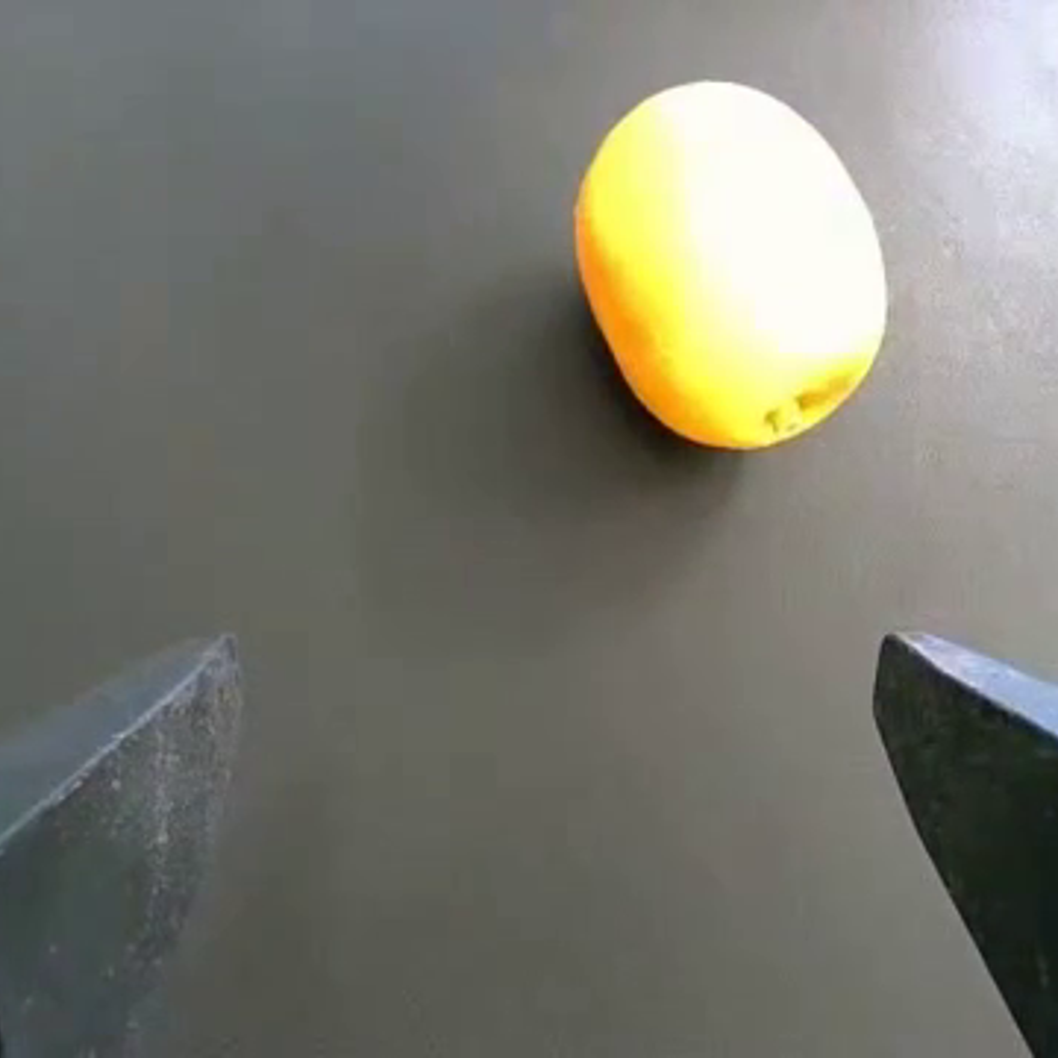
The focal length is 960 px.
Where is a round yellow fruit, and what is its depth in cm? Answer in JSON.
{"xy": [727, 251], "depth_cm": 18.0}
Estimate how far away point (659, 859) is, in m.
0.178
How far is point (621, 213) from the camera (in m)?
0.191
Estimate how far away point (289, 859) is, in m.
0.167
